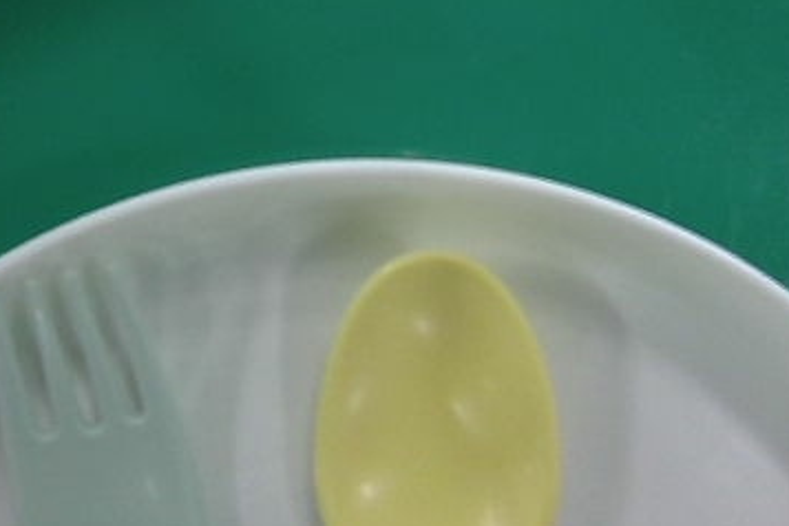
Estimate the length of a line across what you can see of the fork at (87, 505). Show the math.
Real size ≈ 2.7 cm
Edges: (16, 518), (194, 487)
Apparent size = √((194 − 16)² + (518 − 487)²) = 181 px
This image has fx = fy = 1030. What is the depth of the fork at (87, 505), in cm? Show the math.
Depth = focal length × real size ÷ apparent size = 1030 × 2.7 ÷ 181 = 15.4 cm
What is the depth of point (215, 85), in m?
0.159
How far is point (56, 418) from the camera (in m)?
0.152
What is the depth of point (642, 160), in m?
0.159
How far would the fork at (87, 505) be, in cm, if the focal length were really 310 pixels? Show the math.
Depth = focal length × real size ÷ apparent size = 310 × 2.7 ÷ 181 = 4.6 cm
